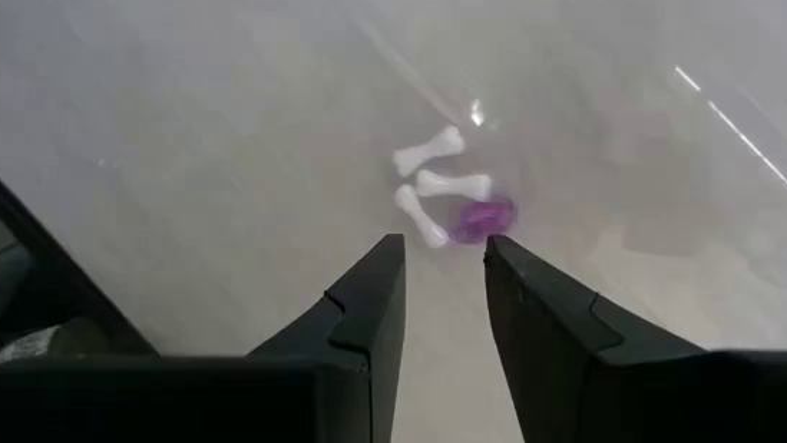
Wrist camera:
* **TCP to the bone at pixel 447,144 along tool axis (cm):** 6
